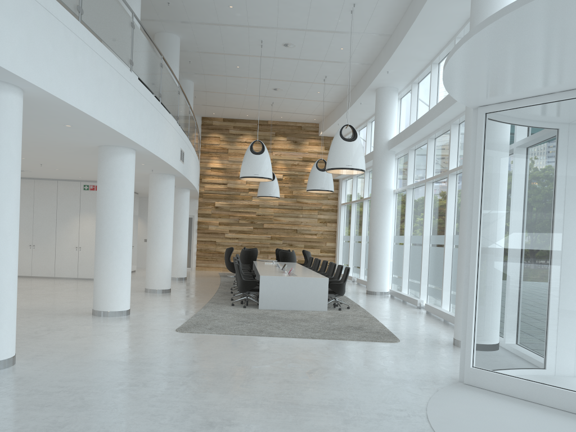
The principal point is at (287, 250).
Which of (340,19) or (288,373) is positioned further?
(340,19)

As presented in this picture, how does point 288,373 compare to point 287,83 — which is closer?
point 288,373

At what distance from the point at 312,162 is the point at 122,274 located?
14.2 metres

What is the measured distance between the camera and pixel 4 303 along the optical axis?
17.8 feet

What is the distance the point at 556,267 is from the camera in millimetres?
4958

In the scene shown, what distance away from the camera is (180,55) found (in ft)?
47.1

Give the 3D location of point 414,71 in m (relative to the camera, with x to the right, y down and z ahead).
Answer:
(3.36, -4.76, 13.28)

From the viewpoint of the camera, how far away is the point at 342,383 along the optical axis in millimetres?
5477

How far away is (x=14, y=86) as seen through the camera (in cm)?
542

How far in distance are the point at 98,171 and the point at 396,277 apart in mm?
9396

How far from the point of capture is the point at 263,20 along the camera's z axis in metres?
11.8

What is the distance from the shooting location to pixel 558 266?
4947 mm

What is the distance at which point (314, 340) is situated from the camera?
7.74m

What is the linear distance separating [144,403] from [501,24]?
167 inches

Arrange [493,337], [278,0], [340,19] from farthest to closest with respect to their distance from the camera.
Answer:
[340,19]
[278,0]
[493,337]

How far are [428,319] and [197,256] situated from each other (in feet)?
44.0

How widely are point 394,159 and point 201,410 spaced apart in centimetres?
1187

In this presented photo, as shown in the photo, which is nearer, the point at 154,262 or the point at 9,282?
the point at 9,282

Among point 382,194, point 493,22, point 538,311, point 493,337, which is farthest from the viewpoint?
point 382,194

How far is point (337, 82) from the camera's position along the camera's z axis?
16.3 metres

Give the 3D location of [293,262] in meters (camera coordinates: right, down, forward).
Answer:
(0.18, 0.43, 17.10)

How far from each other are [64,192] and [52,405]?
492 inches

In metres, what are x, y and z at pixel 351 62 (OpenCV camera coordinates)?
(1.83, -5.40, 14.31)
